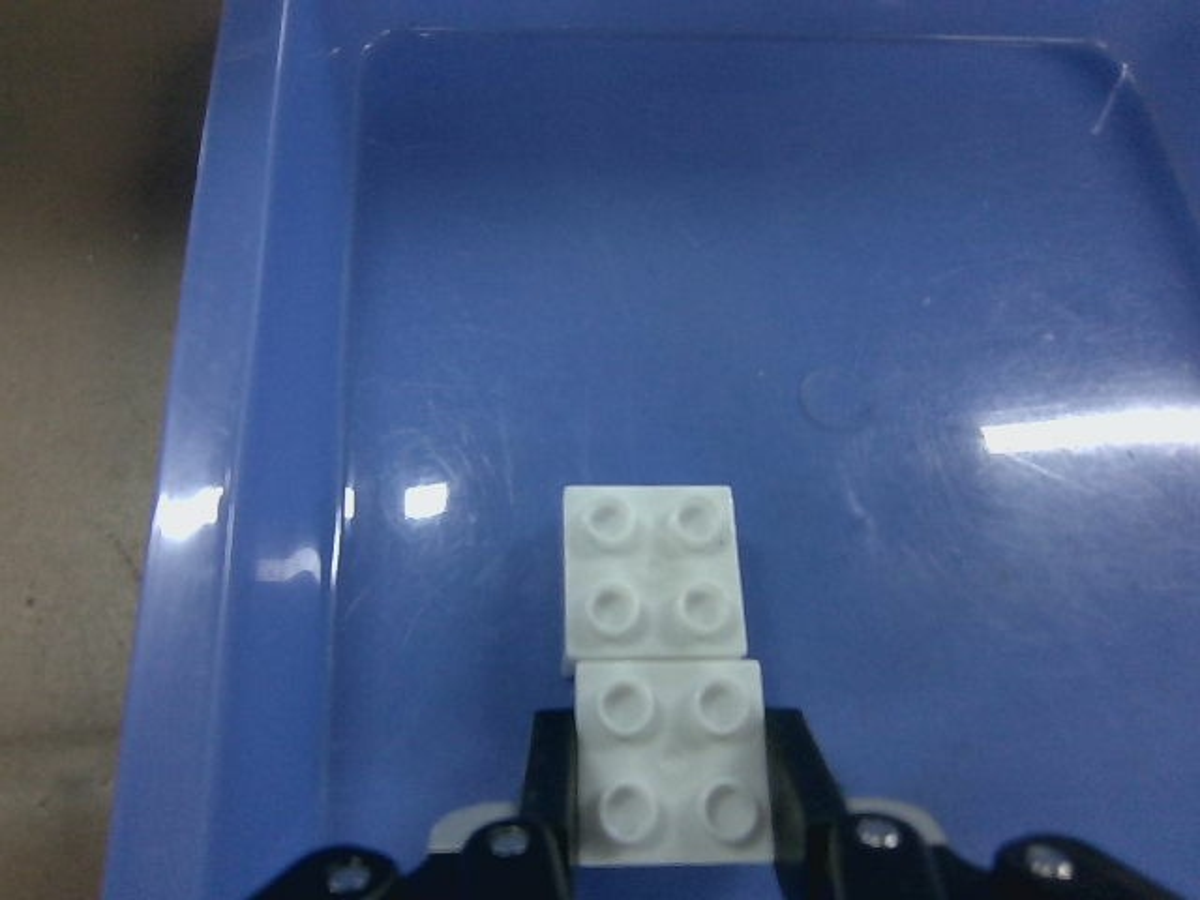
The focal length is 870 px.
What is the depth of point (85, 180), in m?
0.206
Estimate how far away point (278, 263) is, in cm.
17.5
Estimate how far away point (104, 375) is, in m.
0.185
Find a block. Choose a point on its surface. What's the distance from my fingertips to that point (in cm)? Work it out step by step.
Where the fingertips would meet: at (669, 770), depth ≈ 16.0 cm
Block: at (672, 749), depth ≈ 14.0 cm
Ahead = object depth − fingertip depth = 14.0 − 16.0 = -2.0 cm
Right of the fingertips ≈ -0.1 cm
Down from the fingertips ≈ -1.1 cm
Straight-line distance = √(ahead² + right² + down²) = √((-2.0)² + (-0.1)² + (-1.1)²) = 2.3 cm
